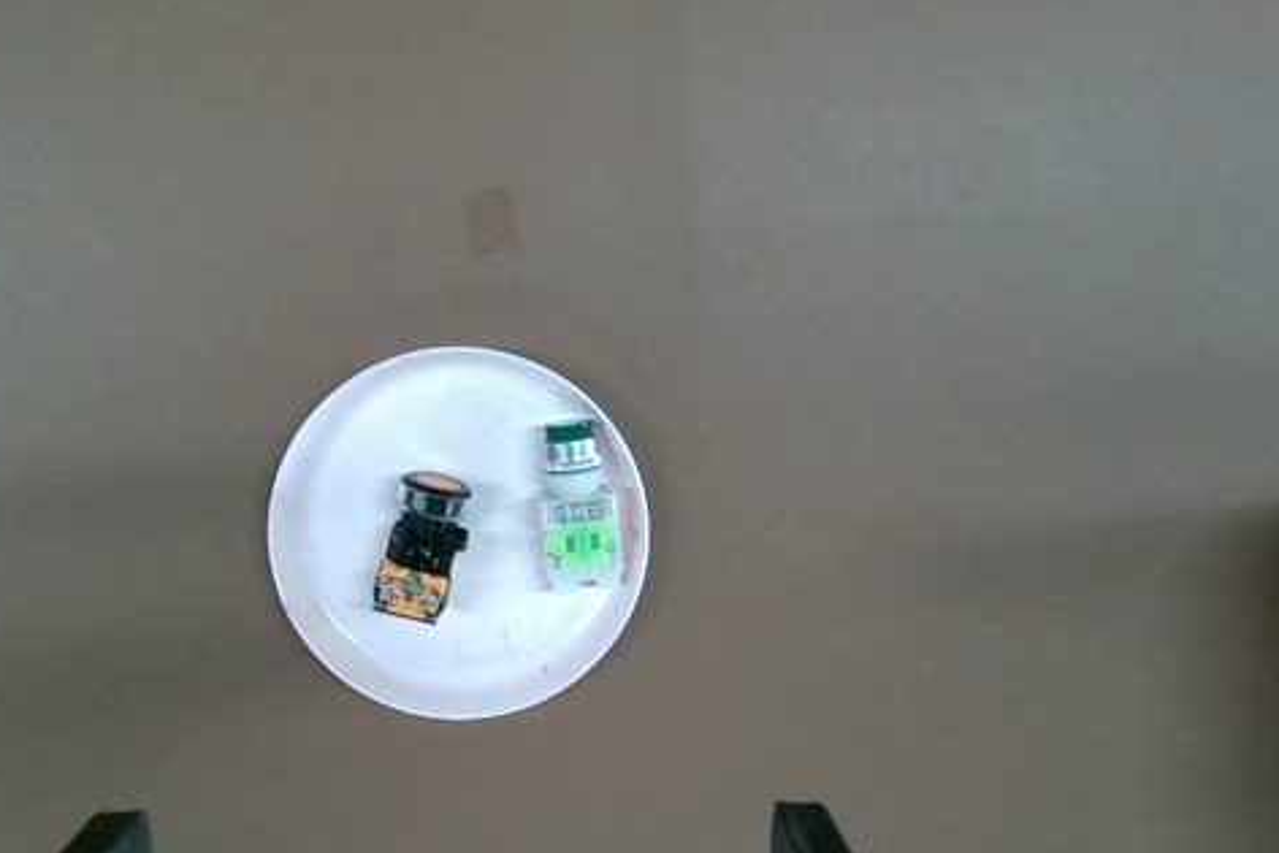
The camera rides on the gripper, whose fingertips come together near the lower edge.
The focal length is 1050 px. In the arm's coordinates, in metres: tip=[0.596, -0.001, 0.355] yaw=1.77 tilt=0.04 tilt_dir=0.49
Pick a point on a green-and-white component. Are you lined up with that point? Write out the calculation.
Green-and-white component: at (583, 515)
Spot straight below the gripper: (504, 465)
Gap right in the picture ~ 0.037 m
Gap up in the picture ~ -0.021 m
Picture right, in the arm's axes = (cos(yaw), sin(yaw)) = (cos(1.77), sin(1.77)) = (-0.198, 0.980)
Picture up, in the arm's axes = (-sin(yaw), cos(yaw)) = (-0.980, -0.198)
Move = gap right * picture right + gap up * picture up = 0.037 * (-0.198, 0.980) + (-0.021) * (-0.980, -0.198) = (0.013, 0.040) m
Goal = tip + move = (0.596, -0.001) + (0.013, 0.040) = (0.609, 0.039) m
Distance to move = sqrt(0.013**2 + 0.040**2) = 0.042 m
Lined up (within 0.02 m)? 0.042 >= 0.02, so no
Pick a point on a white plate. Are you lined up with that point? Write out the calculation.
White plate: at (462, 410)
Spot straight below the gripper: (504, 465)
Gap right in the picture ~ -0.020 m
Gap up in the picture ~ 0.027 m
Picture right, in the arm's axes = (cos(yaw), sin(yaw)) = (cos(1.77), sin(1.77)) = (-0.198, 0.980)
Picture up, in the arm's axes = (-sin(yaw), cos(yaw)) = (-0.980, -0.198)
Move = gap right * picture right + gap up * picture up = -0.020 * (-0.198, 0.980) + 0.027 * (-0.980, -0.198) = (-0.022, -0.025) m
Goal = tip + move = (0.596, -0.001) + (-0.022, -0.025) = (0.574, -0.026) m
Distance to move = sqrt((-0.022)**2 + (-0.025)**2) = 0.033 m
Lined up (within 0.02 m)? 0.033 >= 0.02, so no
